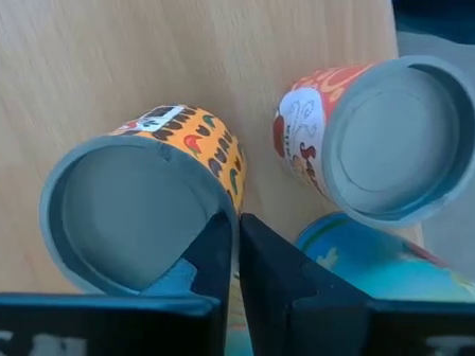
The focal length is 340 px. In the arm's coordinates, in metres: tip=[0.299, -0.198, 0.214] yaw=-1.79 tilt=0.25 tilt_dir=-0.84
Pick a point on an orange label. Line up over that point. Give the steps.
Orange label: at (206, 144)
Going straight down, the gripper lands at: (176, 156)
Gap right in the picture ≈ -0.007 m (measured in the arm's xy plane; from this camera angle, the point appears right of the landing spot)
Gap up in the picture ≈ 0.026 m
Picture right, in the arm's axes = (cos(yaw), sin(yaw)) = (cos(-1.79), sin(-1.79)) = (-0.217, -0.976)
Picture up, in the arm's axes = (-sin(yaw), cos(yaw)) = (0.976, -0.217)
Move = gap right × picture right + gap up × picture up = -0.007 × (-0.217, -0.976) + 0.026 × (0.976, -0.217) = (0.027, 0.001) m
New position = tip + move = (0.299, -0.198) + (0.027, 0.001) = (0.326, -0.197) m
Length of the move = √(0.027² + 0.001²) = 0.027 m
Lined up before the move (within 0.02 m)? 0.027 ≥ 0.02, so no
